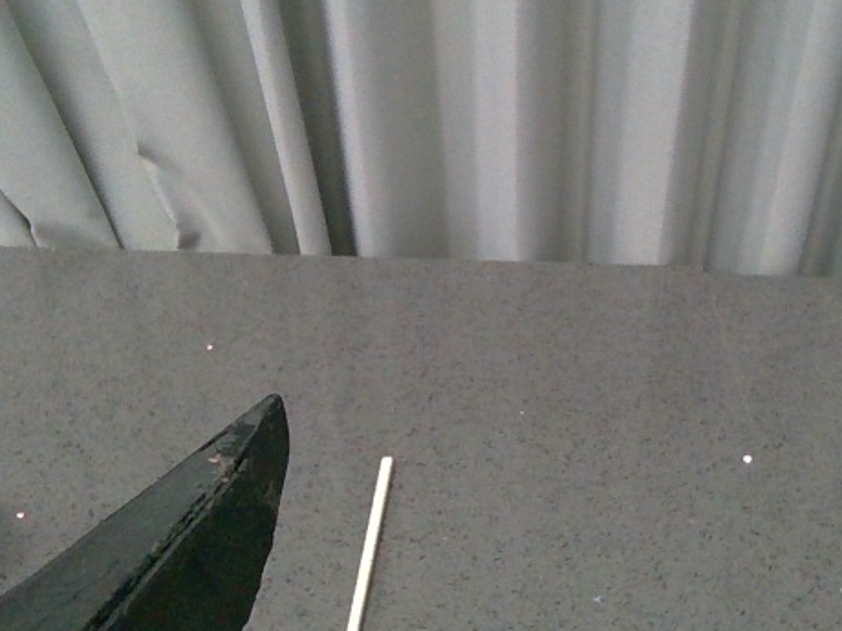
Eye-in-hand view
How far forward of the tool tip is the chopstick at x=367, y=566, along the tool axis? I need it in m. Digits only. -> 0.185
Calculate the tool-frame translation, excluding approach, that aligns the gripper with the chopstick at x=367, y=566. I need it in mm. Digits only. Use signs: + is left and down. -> +90, +283
